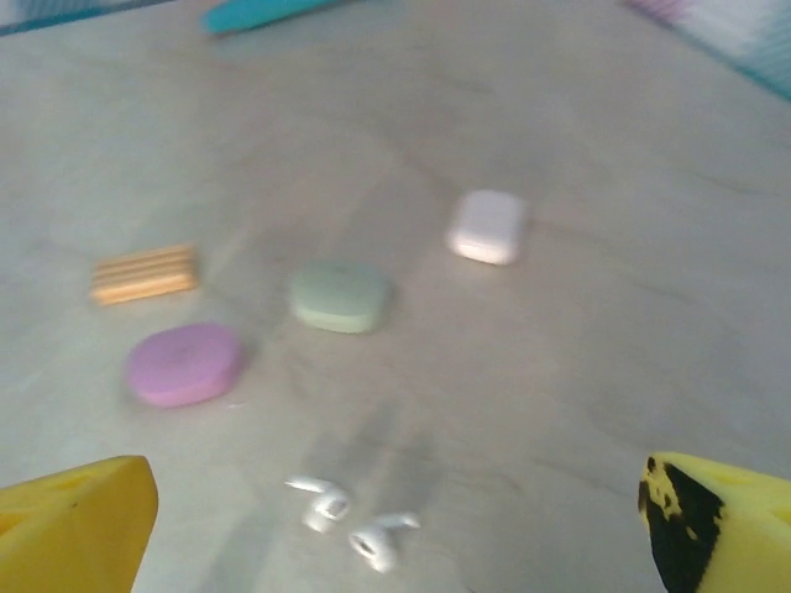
If the photo is revealed on screen with a downward wipe, which of the tan ribbed block located at [143, 273] or the white earbuds located at [328, 504] shows up first?
the tan ribbed block
If this photo were cropped to just its left half, would most of the tan ribbed block located at [143, 273] survive the crop?
yes
If the purple case located at [183, 363] were pushed directly away from the centre of the photo, which way would it move in the image, left or right?
left
Is the purple case located at [183, 363] neither right of the centre nor in the exact middle of the photo?
yes
